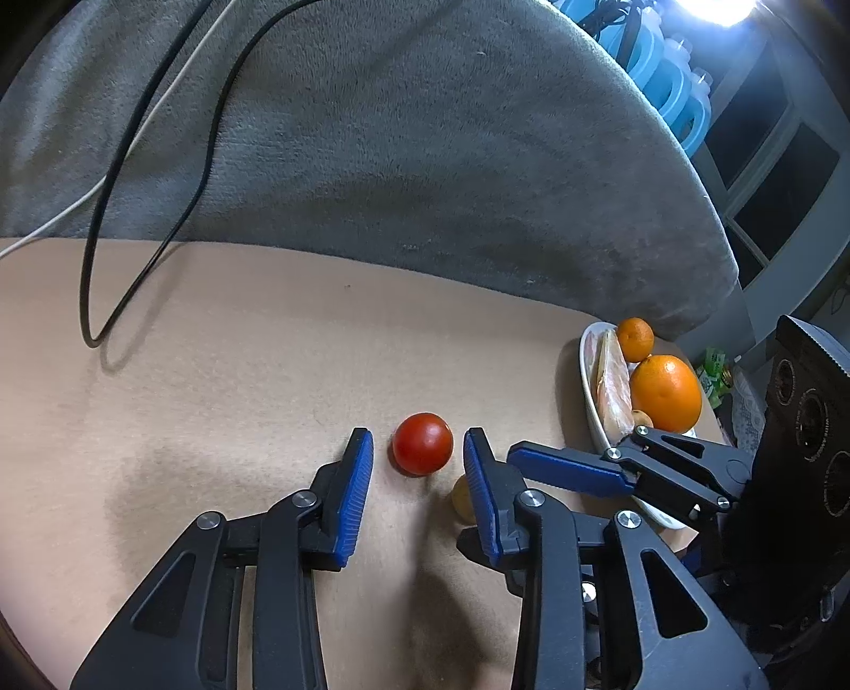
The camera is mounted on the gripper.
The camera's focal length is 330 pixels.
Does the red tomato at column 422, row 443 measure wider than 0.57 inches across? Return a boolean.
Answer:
True
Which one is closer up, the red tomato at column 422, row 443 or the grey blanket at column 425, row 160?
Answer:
red tomato
